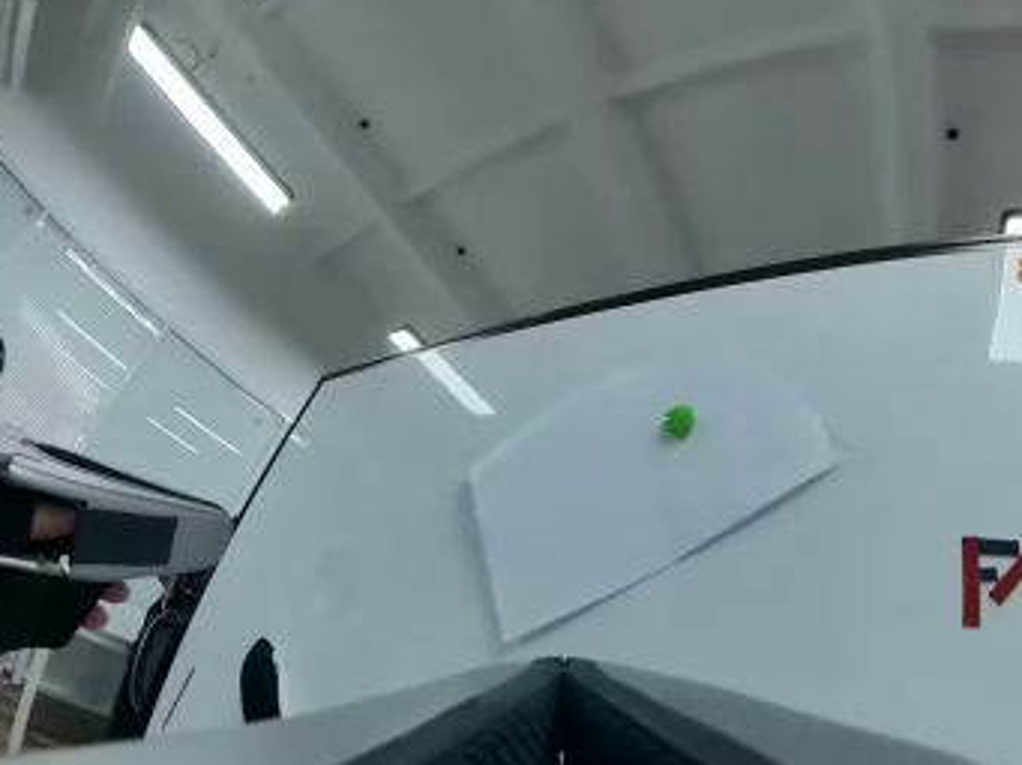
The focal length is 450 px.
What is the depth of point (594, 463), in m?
0.418
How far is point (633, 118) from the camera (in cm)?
220.1
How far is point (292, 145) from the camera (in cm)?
257.5
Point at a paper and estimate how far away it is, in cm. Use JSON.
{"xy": [630, 487], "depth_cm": 38.2}
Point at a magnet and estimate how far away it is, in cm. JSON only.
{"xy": [681, 424], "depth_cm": 38.5}
